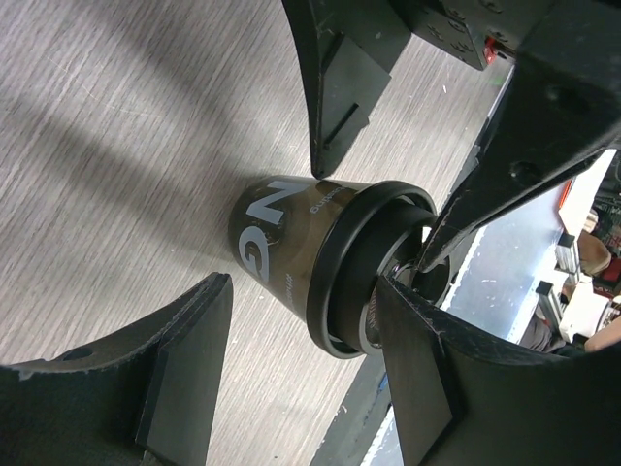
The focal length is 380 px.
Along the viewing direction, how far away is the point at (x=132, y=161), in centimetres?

18.3

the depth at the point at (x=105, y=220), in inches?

7.2

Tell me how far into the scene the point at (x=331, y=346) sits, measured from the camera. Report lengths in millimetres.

165

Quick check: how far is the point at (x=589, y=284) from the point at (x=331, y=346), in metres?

1.055

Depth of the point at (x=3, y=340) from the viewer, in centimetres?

16.8

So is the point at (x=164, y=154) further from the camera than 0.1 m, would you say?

Yes.

